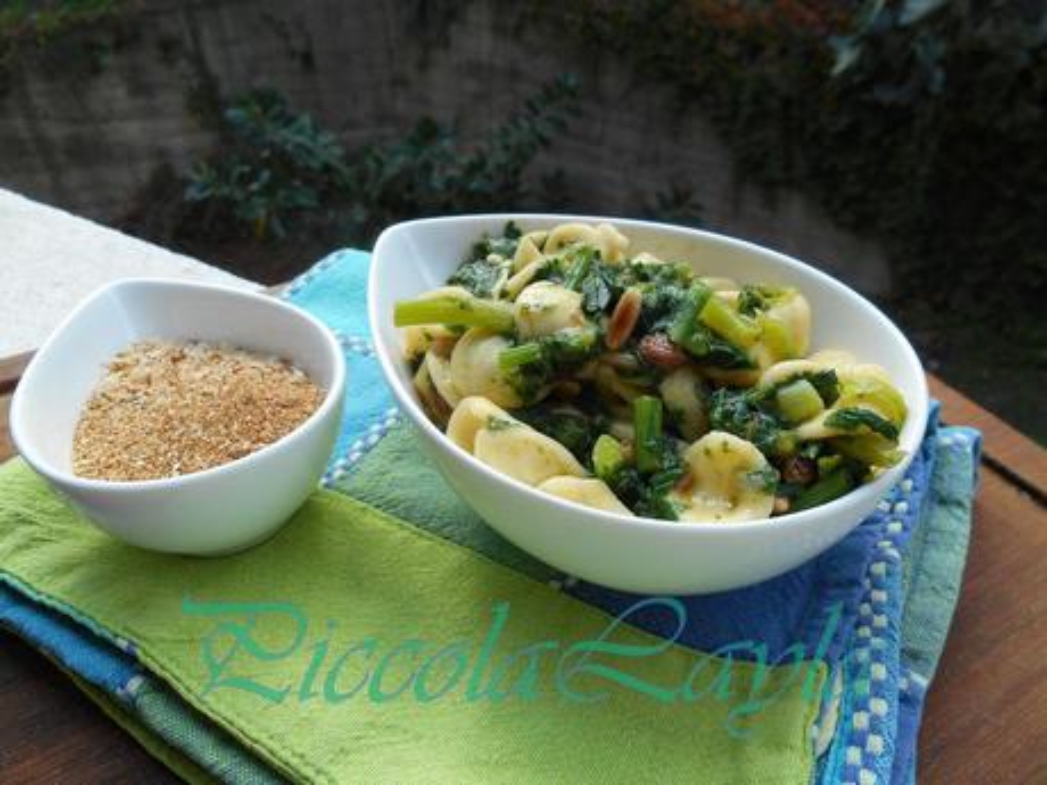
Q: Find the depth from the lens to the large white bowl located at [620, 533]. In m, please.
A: approx. 0.421 meters
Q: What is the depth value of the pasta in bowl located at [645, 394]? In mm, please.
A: approx. 473 millimeters
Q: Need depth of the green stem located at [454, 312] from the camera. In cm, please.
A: approx. 48.5 centimeters
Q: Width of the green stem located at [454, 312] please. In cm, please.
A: approx. 0.9 centimeters
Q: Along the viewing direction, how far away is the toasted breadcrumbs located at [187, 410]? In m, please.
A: approx. 0.496 meters
